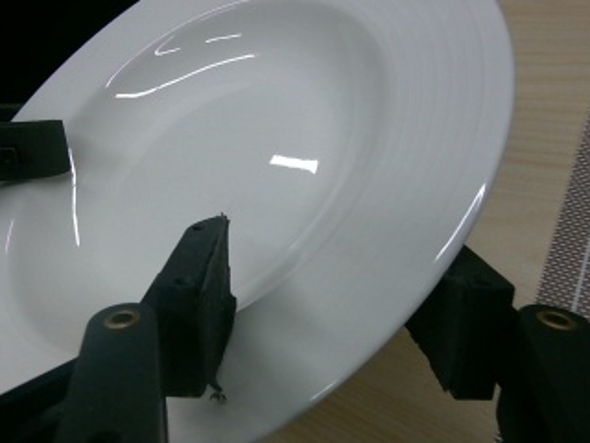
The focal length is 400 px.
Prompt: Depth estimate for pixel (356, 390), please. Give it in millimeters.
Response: 167mm

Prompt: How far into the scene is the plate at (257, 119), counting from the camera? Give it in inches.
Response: 7in

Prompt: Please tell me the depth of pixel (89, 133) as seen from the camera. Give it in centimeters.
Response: 19cm

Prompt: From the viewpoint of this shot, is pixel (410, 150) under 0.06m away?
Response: No

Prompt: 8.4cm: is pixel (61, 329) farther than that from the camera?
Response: Yes

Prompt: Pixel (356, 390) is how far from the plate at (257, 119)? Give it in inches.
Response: 5in

